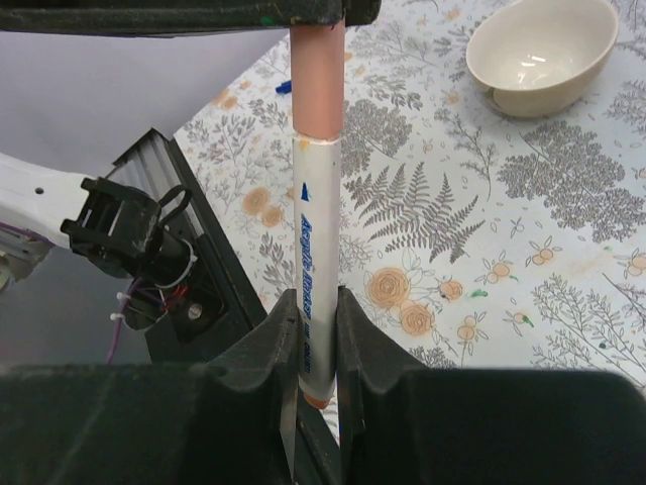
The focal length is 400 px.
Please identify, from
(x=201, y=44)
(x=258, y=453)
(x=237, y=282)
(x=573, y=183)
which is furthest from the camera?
(x=201, y=44)

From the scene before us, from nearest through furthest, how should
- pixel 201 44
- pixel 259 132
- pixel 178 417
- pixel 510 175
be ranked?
pixel 178 417
pixel 510 175
pixel 259 132
pixel 201 44

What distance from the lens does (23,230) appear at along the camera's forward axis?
2.148ft

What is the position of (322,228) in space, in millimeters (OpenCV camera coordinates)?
(0, -5, 107)

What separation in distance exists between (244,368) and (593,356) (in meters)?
0.292

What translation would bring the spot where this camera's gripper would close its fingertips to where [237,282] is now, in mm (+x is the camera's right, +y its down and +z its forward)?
(-97, 21, 306)

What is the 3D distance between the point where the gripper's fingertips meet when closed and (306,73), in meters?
0.083

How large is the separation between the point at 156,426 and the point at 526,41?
0.460 metres

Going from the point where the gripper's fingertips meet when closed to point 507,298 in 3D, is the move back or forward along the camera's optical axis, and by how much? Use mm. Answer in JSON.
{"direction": "forward", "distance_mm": 169}

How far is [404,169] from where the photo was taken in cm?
41.9

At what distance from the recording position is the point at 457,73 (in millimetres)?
446

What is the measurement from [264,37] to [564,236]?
571 millimetres

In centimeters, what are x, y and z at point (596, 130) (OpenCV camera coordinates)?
(24.1, -10.3, 34.7)

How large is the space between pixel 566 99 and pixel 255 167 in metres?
0.354

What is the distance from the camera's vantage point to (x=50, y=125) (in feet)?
1.969

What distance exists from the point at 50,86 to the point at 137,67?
0.123m

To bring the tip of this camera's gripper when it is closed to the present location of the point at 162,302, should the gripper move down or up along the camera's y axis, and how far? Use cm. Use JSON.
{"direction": "down", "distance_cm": 5.0}

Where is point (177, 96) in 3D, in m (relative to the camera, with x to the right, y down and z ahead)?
(-0.246, -0.252, 0.662)

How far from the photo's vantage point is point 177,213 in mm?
531

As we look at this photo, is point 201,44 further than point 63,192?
Yes

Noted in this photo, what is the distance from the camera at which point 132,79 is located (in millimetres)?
613

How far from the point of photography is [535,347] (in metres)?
0.295

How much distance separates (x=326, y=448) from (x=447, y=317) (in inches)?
5.87

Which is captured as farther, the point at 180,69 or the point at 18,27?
the point at 180,69

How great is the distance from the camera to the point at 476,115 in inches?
16.12

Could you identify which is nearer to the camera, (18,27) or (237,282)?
(18,27)

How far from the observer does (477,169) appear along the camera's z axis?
0.381 metres
